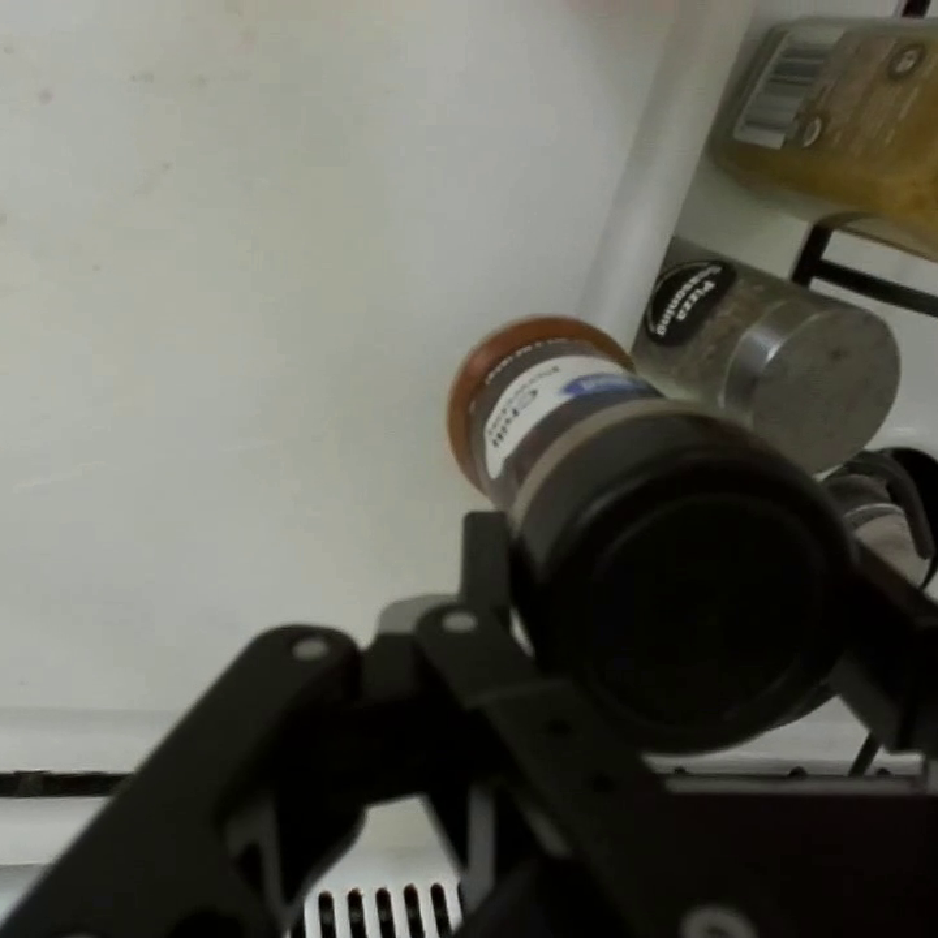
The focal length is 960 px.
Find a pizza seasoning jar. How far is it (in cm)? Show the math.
Pixel: (754, 345)
Endpoints: (643, 311), (888, 411)
Apparent size = √((888 − 643)² + (411 − 311)²) = 265 px
Actual size ≈ 7.1 cm
Depth = focal length × actual size / apparent size = 960 × 7.1 / 265 = 25.7 cm
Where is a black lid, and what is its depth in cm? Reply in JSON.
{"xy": [695, 650], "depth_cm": 13.7}
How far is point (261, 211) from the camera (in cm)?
22.0
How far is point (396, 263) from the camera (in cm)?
23.7
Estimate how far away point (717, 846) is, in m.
0.08
